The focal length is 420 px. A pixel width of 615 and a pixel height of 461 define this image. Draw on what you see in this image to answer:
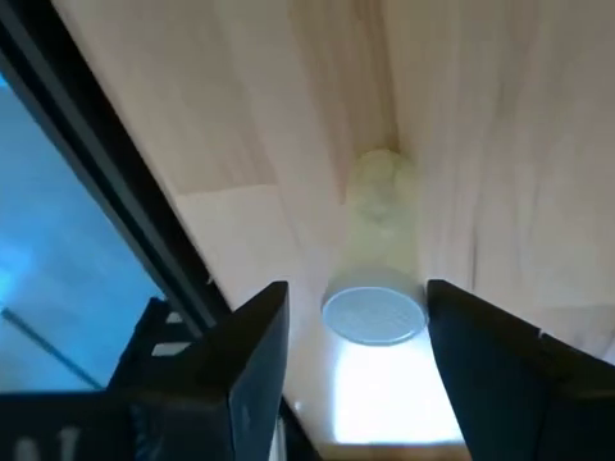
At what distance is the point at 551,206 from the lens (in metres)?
0.143

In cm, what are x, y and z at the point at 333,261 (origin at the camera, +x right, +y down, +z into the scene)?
(1.2, 1.4, 18.1)

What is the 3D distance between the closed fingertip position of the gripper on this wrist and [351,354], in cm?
13.5

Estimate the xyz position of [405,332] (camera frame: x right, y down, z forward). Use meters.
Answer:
(0.024, 0.025, 0.102)

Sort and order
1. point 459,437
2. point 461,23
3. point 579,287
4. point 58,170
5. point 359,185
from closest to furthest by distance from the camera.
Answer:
point 461,23, point 359,185, point 579,287, point 459,437, point 58,170

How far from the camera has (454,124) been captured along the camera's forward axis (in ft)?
0.420

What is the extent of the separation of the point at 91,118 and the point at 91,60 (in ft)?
0.067

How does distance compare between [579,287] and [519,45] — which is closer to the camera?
[519,45]

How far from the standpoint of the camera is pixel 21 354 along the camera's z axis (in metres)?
2.049

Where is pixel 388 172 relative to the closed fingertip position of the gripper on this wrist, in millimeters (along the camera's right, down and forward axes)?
(11, -37, 24)

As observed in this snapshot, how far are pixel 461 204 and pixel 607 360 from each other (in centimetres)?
13.1

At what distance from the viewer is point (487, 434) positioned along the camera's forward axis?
0.266ft

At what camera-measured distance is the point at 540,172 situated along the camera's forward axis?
0.441 feet

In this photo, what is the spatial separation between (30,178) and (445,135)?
1.443 meters

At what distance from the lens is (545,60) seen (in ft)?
0.363

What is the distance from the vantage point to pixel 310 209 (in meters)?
0.162

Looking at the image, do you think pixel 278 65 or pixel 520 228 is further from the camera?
pixel 520 228

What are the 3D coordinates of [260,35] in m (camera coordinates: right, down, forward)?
(-0.013, -0.056, 0.119)

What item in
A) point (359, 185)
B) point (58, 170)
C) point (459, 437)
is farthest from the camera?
point (58, 170)

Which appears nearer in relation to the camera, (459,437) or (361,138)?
(361,138)

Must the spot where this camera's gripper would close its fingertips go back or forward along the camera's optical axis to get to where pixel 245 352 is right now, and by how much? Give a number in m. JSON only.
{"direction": "back", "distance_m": 0.041}

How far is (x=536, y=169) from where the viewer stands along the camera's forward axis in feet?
0.439

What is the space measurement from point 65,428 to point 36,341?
2356mm

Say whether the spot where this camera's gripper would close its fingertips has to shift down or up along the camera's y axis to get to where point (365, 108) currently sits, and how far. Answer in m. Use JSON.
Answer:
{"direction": "up", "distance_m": 0.056}

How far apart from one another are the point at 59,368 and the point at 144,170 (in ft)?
7.775

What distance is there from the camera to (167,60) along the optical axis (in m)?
0.130

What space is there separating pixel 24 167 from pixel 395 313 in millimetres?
1438
